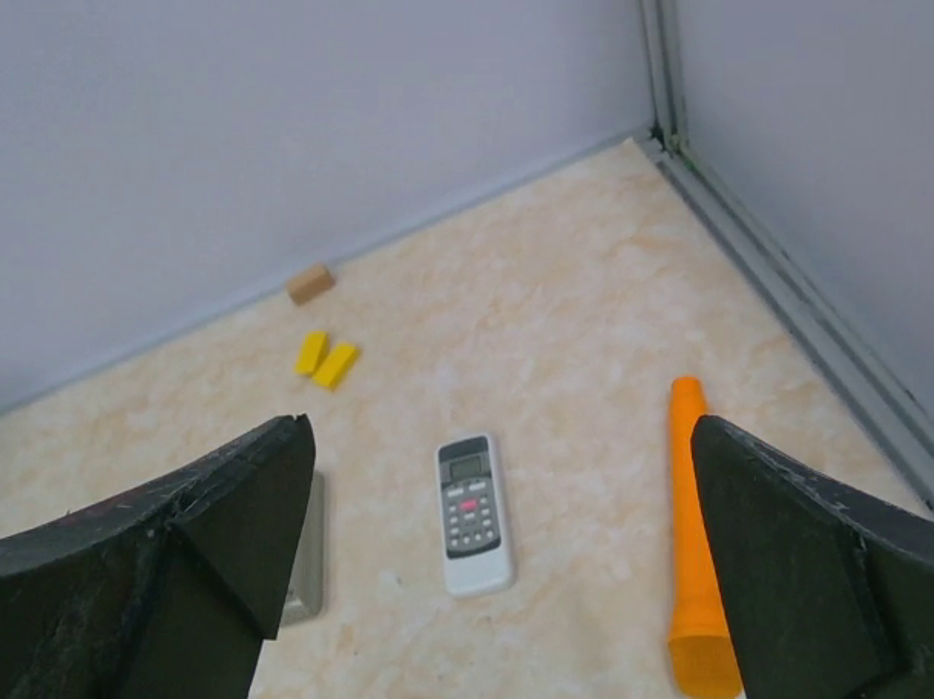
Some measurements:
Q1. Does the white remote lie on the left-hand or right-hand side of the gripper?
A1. Left

